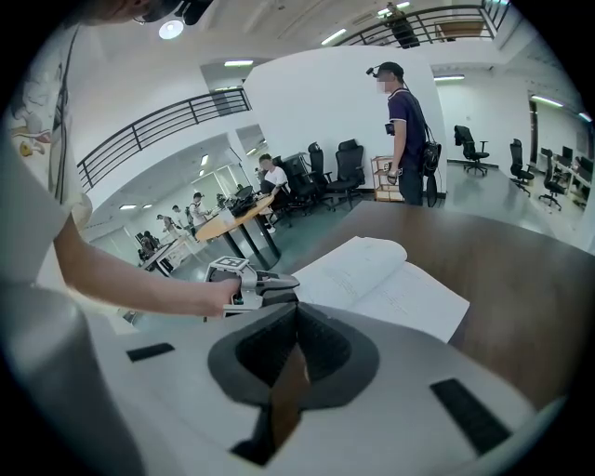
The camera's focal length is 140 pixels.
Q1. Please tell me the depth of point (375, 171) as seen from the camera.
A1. 208 cm

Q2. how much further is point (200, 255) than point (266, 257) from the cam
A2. 128 cm

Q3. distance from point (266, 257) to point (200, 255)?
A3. 246 cm

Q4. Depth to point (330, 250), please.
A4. 44 cm

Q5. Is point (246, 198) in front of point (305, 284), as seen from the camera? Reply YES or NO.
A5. NO

